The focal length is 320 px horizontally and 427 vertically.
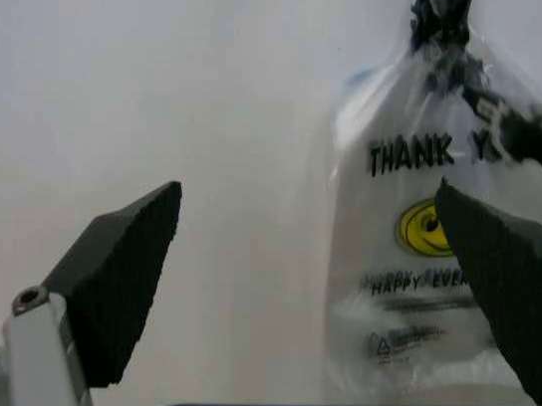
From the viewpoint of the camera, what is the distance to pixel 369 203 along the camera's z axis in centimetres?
44.4

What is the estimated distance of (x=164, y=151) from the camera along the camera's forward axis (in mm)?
453

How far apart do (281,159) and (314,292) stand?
0.522 ft

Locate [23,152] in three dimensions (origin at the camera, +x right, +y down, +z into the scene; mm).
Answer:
(-338, -52, 447)

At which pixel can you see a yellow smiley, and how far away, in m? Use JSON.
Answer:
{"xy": [423, 228], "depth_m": 0.450}

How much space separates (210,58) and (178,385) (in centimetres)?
37.2

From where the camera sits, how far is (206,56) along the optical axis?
436 mm

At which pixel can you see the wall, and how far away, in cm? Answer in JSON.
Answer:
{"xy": [307, 192], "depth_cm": 46.7}

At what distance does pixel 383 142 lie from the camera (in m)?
0.434

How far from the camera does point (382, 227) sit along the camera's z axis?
451mm

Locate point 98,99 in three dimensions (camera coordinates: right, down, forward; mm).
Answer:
(-233, -106, 440)

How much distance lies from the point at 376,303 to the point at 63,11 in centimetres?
51.8

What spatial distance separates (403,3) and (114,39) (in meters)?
0.393

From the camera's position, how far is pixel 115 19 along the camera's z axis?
1.395 ft

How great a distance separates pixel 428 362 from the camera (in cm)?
46.3

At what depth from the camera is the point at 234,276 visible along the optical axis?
483 mm
